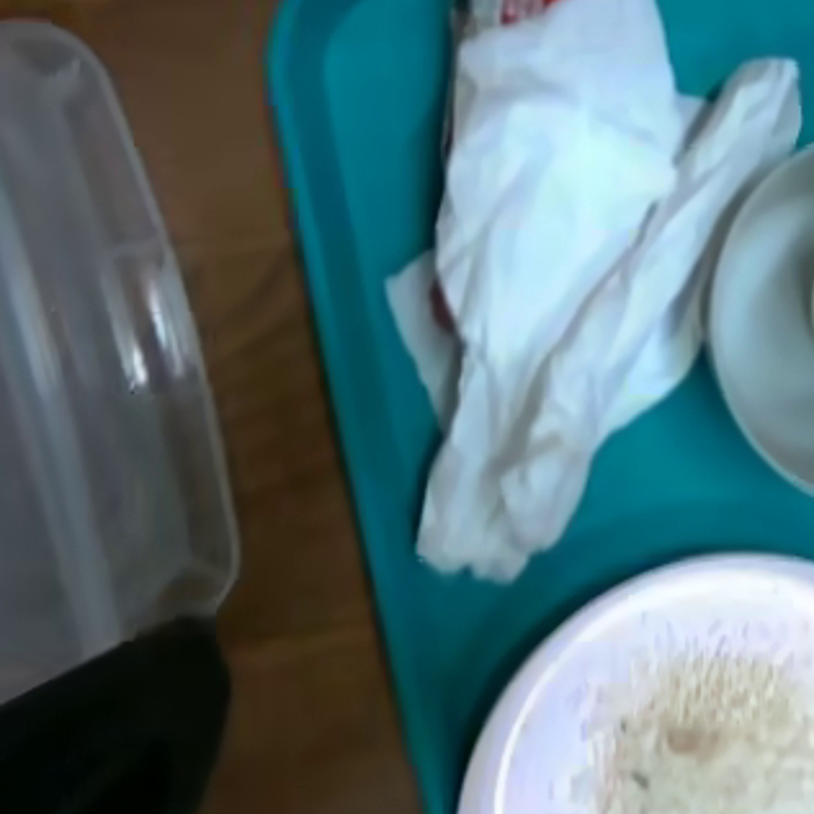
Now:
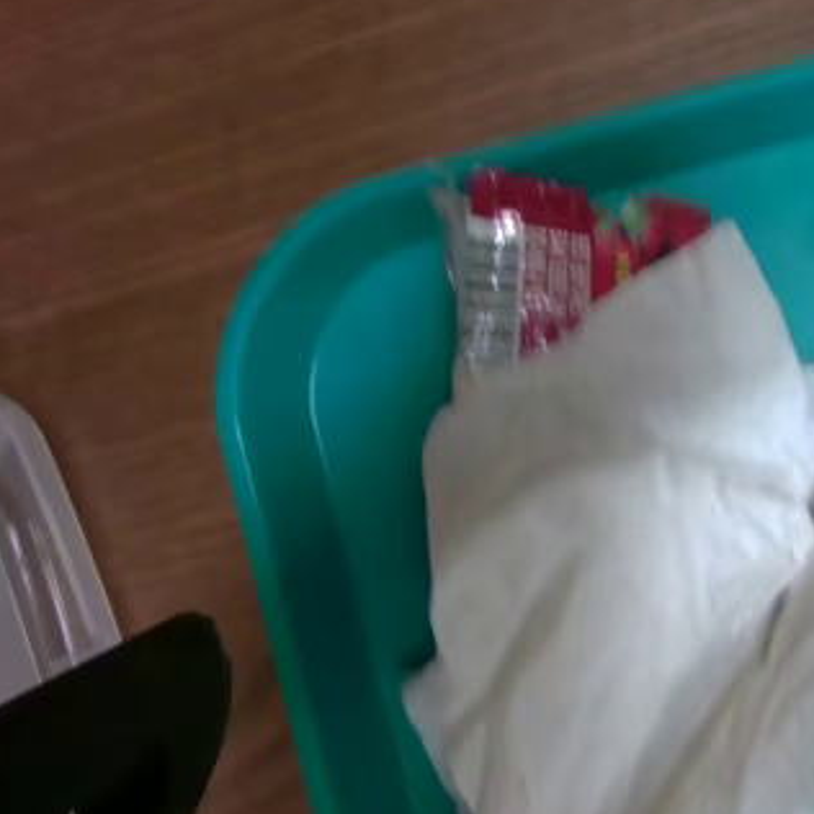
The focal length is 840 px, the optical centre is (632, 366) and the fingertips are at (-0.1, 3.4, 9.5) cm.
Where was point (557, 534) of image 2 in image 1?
[522, 147]
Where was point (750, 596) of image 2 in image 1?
[634, 206]
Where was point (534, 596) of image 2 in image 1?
[506, 184]
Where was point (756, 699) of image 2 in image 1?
[636, 261]
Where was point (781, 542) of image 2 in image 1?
[654, 175]
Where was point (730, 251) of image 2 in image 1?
out of view
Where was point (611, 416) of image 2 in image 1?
[559, 76]
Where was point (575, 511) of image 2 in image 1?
[534, 134]
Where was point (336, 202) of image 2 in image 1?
out of view
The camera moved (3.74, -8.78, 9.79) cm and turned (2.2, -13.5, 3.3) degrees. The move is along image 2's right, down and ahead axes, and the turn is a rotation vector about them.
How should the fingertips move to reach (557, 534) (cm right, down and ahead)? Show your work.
Same point in image 1: (522, 147)
Lens distortion: small
With the camera's turn undone = (522, 147) rotated by (-2.2, 13.5, -3.3) degrees = (710, 183)
Parallax in y = 183 - 534 = -351 px
Pixels from centre = 183 - 366 = -183 px
Depth = (focal length * move down - pixels from centre * move ahead) / parallax = (840 * (-8.78) - (-183) * 9.79) / (-351) = (-7375.2 - (-1791.57)) / (-351) = -5583.63 / (-351) = 15.9 cm
Right of the camera = (x - centre x) * depth / focal length = (557 - 632) * 15.9 / 840 = -1.4 cm
Down from the camera = (y - centre y) * depth / focal length = (534 - 366) * 15.9 / 840 = 3.2 cm
Offset = (right, down, depth) - fingertips = (-1.4, 3.2, 15.9) - (-0.1, 3.4, 9.5) = (-1.3, -0.2, 6.4) cm
Between the fingers? no
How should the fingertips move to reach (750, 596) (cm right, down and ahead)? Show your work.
Same point in image 1: (634, 206)
Lens distortion: small
With the camera's turn undone = (634, 206) rotated by (-2.2, 13.5, -3.3) degrees = (826, 230)
Parallax in y = 230 - 596 = -366 px
Pixels from centre = 230 - 366 = -136 px
Depth = (focal length * move down - pixels from centre * move ahead) / parallax = (840 * (-8.78) - (-136) * 9.79) / (-366) = (-7375.2 - (-1331.44)) / (-366) = -6043.76 / (-366) = 16.5 cm
Right of the camera = (x - centre x) * depth / focal length = (750 - 632) * 16.5 / 840 = 2.3 cm
Down from the camera = (y - centre y) * depth / focal length = (596 - 366) * 16.5 / 840 = 4.5 cm
Offset = (right, down, depth) - fingertips = (2.3, 4.5, 16.5) - (-0.1, 3.4, 9.5) = (2.4, 1.1, 7.0) cm
Between the fingers? no
